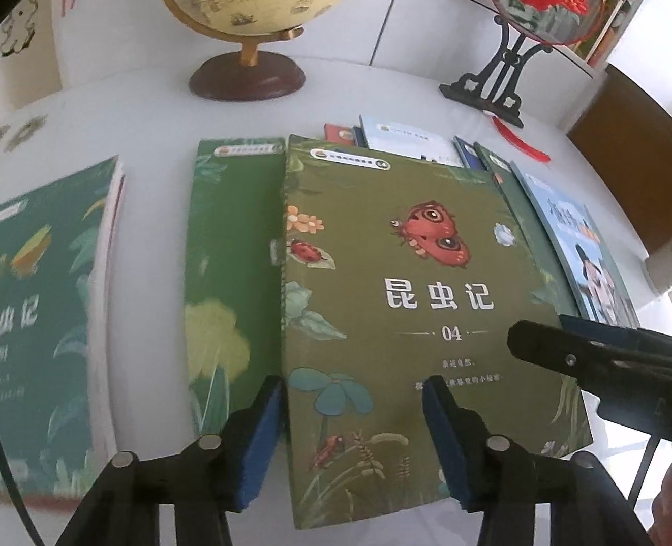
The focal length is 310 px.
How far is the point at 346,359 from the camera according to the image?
0.411 ft

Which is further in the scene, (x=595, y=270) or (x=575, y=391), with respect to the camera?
(x=595, y=270)

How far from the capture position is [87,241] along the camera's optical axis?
14.2cm

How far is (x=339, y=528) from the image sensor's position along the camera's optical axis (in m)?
0.109

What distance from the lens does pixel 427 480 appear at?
0.100 m

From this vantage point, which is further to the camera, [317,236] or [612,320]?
[612,320]

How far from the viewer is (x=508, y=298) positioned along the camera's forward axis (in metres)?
0.160

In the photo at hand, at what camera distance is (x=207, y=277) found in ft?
0.531

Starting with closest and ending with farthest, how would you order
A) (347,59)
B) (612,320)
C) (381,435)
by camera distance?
1. (381,435)
2. (612,320)
3. (347,59)

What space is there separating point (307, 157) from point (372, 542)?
8.79 inches

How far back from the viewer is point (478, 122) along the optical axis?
0.381 metres

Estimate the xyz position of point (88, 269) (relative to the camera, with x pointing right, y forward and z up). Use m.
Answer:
(-0.136, 0.133, 0.006)

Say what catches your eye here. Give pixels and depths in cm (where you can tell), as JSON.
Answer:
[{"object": "globe", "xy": [250, 13]}, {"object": "lighter green book", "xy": [229, 267], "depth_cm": 16.8}, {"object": "dark green book", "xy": [26, 318]}, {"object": "white table", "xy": [152, 114], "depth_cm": 25.0}]

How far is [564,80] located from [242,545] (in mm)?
813

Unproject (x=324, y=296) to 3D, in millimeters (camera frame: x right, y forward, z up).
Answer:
(-5, 140, -11)

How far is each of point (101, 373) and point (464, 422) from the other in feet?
0.533

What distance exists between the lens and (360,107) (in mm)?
315

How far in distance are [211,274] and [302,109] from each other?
21.3 centimetres
